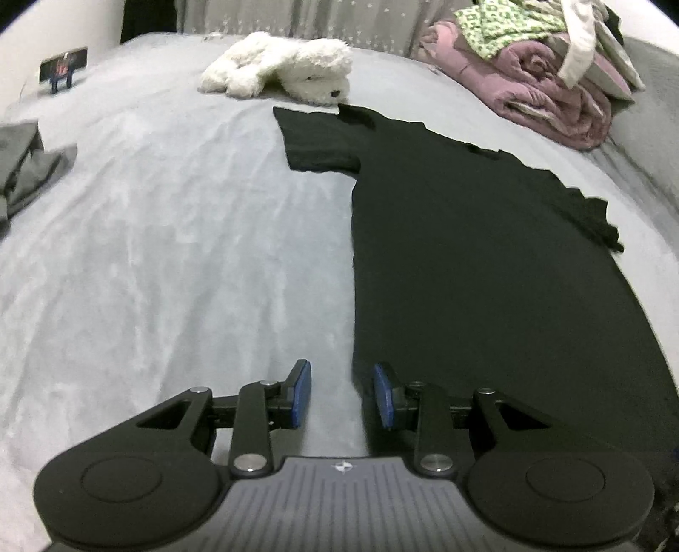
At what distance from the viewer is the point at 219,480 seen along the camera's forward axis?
0.052 metres

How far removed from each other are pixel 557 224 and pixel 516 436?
1.399 ft

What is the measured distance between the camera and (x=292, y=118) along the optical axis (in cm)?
40.5

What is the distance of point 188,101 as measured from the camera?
420 millimetres

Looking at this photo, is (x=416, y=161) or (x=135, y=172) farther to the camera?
(x=416, y=161)

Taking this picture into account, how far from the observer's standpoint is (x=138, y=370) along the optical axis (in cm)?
14.8

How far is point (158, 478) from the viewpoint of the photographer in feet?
0.158

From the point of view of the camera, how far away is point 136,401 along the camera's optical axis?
0.446 ft

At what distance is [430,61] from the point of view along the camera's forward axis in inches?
65.82

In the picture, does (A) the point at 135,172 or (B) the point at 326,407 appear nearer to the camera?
(B) the point at 326,407

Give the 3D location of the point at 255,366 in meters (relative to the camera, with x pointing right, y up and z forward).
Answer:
(-0.048, -0.050, 0.168)

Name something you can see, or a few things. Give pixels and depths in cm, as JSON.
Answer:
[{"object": "black shirt", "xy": [480, 271], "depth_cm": 26.2}, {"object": "bed", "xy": [169, 254], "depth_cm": 20.8}]

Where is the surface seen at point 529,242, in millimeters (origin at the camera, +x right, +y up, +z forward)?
(219, 41, 318)

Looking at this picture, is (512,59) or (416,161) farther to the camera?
(512,59)

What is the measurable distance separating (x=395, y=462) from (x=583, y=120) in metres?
1.289

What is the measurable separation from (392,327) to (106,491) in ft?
0.597

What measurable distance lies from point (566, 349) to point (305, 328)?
0.752 feet

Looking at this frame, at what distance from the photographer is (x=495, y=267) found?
27.1 centimetres
